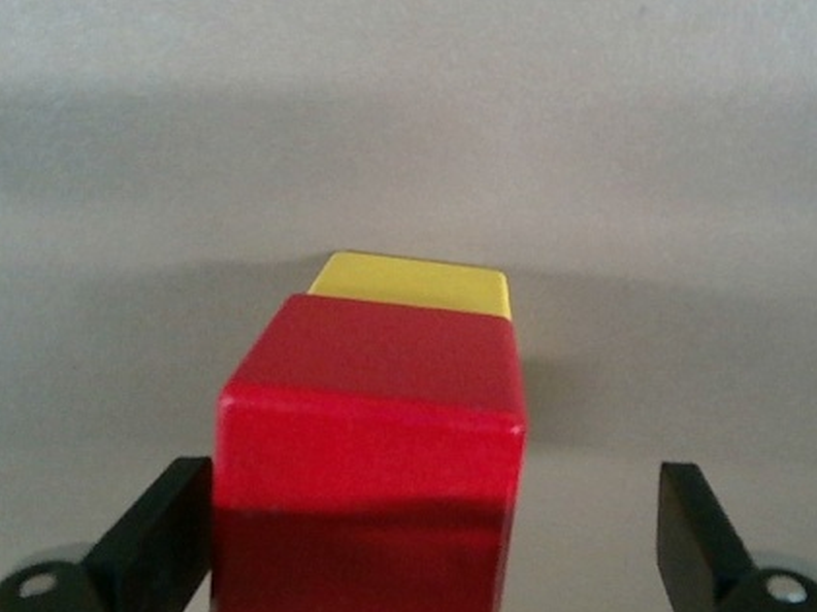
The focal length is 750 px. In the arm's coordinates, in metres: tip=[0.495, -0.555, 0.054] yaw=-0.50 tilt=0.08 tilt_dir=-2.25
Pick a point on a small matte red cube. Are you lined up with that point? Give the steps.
Small matte red cube: at (371, 500)
Spot straight below the gripper: (438, 508)
Offset right in the picture ≈ -0.009 m
Offset up in the picture ≈ 0.020 m
Picture right, in the arm's axes = (cos(yaw), sin(yaw)) = (cos(-0.50), sin(-0.50)) = (0.878, -0.479)
Picture up, in the arm's axes = (-sin(yaw), cos(yaw)) = (0.479, 0.878)
Move = offset right × picture right + offset up × picture up = -0.009 × (0.878, -0.479) + 0.020 × (0.479, 0.878) = (0.002, 0.022) m
Goal = tip + move = (0.495, -0.555) + (0.002, 0.022) = (0.497, -0.533) m
Distance to move = √(0.002² + 0.022²) = 0.022 m
Lined up (within 0.02 m)? 0.022 ≥ 0.02, so no
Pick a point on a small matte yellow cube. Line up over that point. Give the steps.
Small matte yellow cube: at (414, 282)
Spot straight below the gripper: (438, 508)
Offset right in the picture ≈ -0.008 m
Offset up in the picture ≈ 0.041 m
Picture right, in the arm's axes = (cos(yaw), sin(yaw)) = (cos(-0.50), sin(-0.50)) = (0.878, -0.479)
Picture up, in the arm's axes = (-sin(yaw), cos(yaw)) = (0.479, 0.878)
Move = offset right × picture right + offset up × picture up = -0.008 × (0.878, -0.479) + 0.041 × (0.479, 0.878) = (0.013, 0.040) m
Goal = tip + move = (0.495, -0.555) + (0.013, 0.040) = (0.508, -0.515) m
Distance to move = √(0.013² + 0.040²) = 0.042 m
Lined up before the move (within 0.02 m)? 0.042 ≥ 0.02, so no
